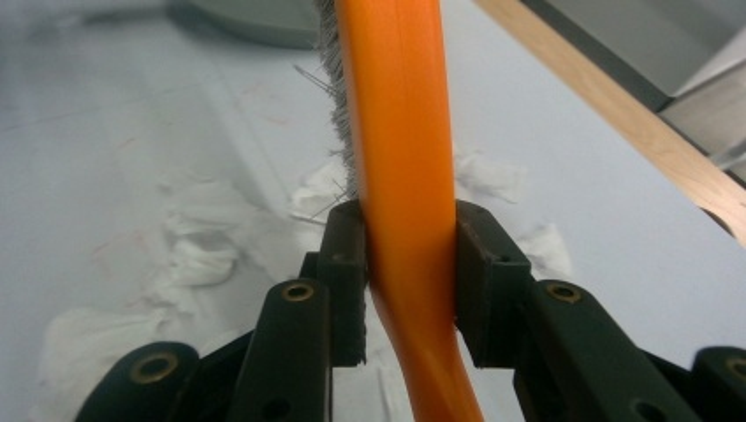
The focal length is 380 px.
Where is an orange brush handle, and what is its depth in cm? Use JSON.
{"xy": [389, 29], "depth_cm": 8.0}
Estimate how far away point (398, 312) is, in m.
0.093
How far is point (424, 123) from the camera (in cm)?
8.5
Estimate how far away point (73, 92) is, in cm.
27.7
